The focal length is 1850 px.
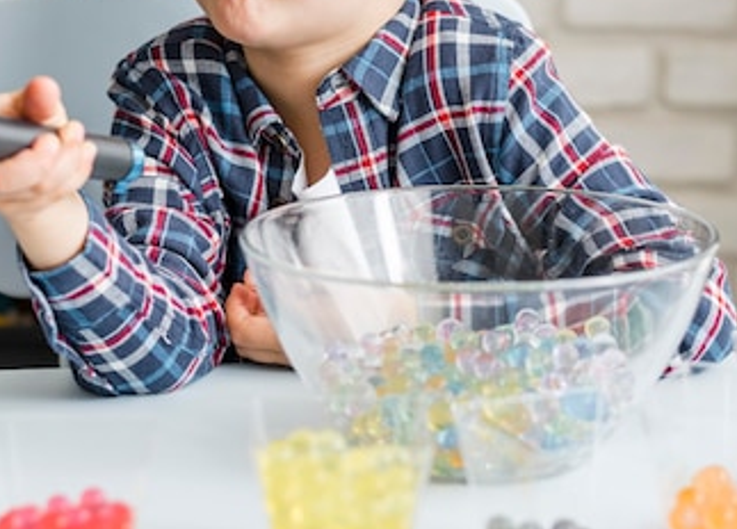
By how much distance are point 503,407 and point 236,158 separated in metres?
0.49

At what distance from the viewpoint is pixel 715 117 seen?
2426 mm

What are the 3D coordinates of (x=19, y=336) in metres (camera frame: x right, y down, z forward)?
(-0.39, 0.08, 2.08)

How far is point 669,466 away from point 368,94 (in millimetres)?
494

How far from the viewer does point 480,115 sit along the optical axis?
129cm

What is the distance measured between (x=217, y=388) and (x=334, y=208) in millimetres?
129

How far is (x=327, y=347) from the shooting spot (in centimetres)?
96

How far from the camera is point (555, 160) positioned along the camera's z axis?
4.13 feet

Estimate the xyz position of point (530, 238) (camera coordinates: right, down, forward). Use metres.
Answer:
(0.10, -0.02, 1.11)

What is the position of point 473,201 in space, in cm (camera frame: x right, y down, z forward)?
(6, -4, 112)

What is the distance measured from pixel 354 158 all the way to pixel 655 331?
1.33 ft

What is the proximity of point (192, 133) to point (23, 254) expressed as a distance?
0.27 meters

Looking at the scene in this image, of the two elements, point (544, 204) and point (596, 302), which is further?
point (544, 204)

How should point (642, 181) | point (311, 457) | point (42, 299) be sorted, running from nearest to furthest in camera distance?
point (311, 457) → point (42, 299) → point (642, 181)

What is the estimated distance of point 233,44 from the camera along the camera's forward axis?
52.8 inches

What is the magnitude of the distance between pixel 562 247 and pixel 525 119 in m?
0.19

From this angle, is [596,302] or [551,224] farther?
[551,224]

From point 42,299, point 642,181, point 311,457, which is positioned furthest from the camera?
point 642,181

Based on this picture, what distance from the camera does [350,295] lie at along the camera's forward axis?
0.93 m

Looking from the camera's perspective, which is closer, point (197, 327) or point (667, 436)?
point (667, 436)

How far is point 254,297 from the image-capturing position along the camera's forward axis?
1185 millimetres

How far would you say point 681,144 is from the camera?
2420mm

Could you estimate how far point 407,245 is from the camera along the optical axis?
1109 millimetres
